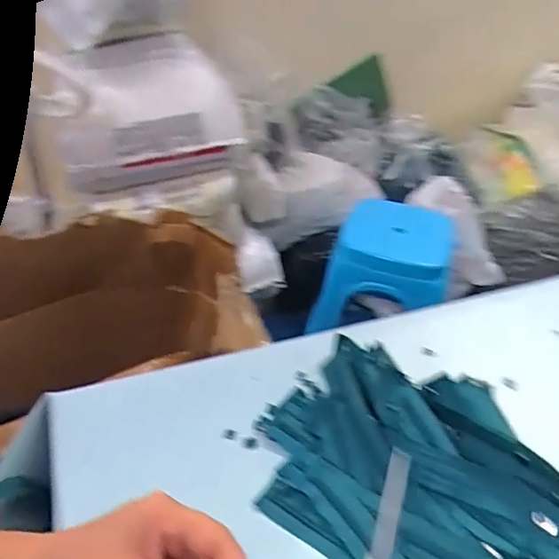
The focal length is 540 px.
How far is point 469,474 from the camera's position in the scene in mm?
463

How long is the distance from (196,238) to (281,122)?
0.622 meters

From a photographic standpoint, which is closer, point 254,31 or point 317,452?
point 317,452

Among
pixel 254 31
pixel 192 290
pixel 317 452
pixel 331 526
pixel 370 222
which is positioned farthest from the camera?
pixel 370 222

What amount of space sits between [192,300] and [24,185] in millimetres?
405

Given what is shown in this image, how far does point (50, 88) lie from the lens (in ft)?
2.972

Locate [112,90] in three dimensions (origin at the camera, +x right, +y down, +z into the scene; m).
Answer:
(-0.321, -0.362, 1.037)

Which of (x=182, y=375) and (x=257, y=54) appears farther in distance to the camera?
(x=257, y=54)

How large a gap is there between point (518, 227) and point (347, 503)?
1.297 m

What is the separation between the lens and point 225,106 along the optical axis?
105.0 cm

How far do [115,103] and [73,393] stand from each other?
684 mm

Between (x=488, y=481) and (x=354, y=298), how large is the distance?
2.608ft

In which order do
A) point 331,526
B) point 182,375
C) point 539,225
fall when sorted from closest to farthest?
1. point 331,526
2. point 182,375
3. point 539,225

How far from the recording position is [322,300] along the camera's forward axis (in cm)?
128.0

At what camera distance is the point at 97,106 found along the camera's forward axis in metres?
1.026

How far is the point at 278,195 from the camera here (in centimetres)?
136.8

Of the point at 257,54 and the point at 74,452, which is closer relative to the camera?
the point at 74,452

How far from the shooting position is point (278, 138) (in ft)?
4.468

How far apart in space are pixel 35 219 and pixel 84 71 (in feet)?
1.005

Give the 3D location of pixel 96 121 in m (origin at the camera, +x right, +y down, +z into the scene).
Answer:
(-0.347, -0.300, 1.024)

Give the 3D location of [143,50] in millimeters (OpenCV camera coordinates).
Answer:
(-266, -448, 1055)

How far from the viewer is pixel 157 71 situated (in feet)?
3.458

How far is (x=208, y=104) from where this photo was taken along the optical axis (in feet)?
3.442
